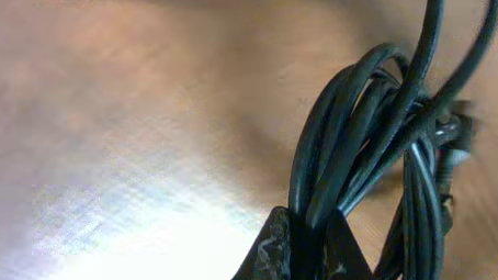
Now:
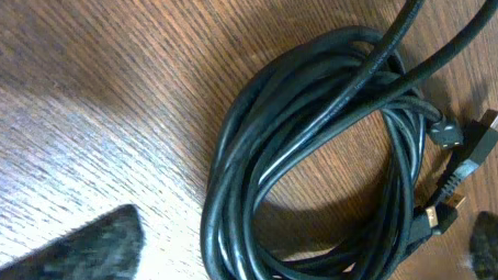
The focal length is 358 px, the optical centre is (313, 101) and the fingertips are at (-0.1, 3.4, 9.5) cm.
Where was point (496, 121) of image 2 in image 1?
[471, 109]
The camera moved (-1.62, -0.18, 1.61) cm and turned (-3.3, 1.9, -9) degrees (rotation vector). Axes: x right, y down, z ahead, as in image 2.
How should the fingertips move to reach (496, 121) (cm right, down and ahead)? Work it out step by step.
Match in image 1: (471, 109)
Lens distortion: small
Corrected for the turn = (471, 109) rotated by (3.3, -1.9, 9) degrees = (455, 112)
Disparity in x = 455 - 496 = -41 px
Pixels from centre = 455 - 313 = 142 px
Depth = (focal length × move right - pixels from centre × move ahead) / disparity = (358 × (-1.62) - 142 × 1.61) / (-41) = (-579.96 - 228.62) / (-41) = -808.58 / (-41) = 19.7 cm
Right of the camera = (x - centre x) × depth / focal length = (496 - 313) × 19.7 / 358 = 10.1 cm
Down from the camera = (y - centre y) × depth / focal length = (121 - 101) × 19.7 / 358 = 1.1 cm
Offset = (right, down, depth) - fingertips = (10.1, 1.1, 19.7) - (-0.1, 3.4, 9.5) = (10.2, -2.3, 10.2) cm
Would the fingertips close on that exact spot? no
